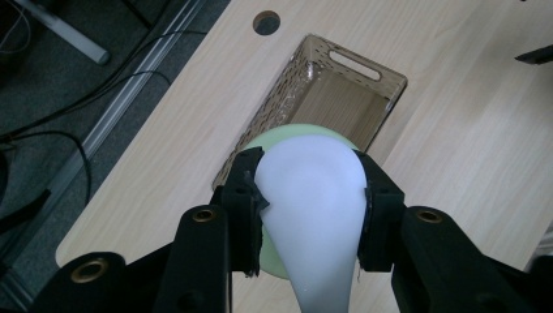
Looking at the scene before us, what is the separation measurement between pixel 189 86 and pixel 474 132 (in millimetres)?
463

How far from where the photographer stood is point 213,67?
0.502 meters

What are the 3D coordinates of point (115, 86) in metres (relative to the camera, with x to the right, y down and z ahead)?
(-0.735, -0.320, 1.283)

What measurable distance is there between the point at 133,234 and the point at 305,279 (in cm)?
47.7

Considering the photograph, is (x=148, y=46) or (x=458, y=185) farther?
(x=148, y=46)

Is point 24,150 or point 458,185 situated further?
point 24,150

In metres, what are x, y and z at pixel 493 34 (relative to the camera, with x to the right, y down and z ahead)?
(0.337, -0.190, 0.436)

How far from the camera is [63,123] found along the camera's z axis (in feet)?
4.258

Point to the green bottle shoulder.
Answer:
[287, 133]

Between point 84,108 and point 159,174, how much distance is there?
1.089m

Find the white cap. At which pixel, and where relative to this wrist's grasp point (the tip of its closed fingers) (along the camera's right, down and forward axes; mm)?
(311, 196), offset (0, 4, -31)

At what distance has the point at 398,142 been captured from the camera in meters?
0.428

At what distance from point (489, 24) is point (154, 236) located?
63.5 centimetres

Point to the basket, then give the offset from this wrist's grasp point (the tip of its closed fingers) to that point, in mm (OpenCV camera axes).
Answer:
[338, 91], offset (90, -112, 342)

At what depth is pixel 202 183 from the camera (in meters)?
0.469

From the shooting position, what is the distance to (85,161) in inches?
48.65

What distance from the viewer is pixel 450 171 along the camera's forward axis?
409 millimetres

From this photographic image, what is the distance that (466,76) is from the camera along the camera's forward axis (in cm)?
43.1

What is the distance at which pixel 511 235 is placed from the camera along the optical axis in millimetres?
383

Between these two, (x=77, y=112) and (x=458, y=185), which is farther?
(x=77, y=112)
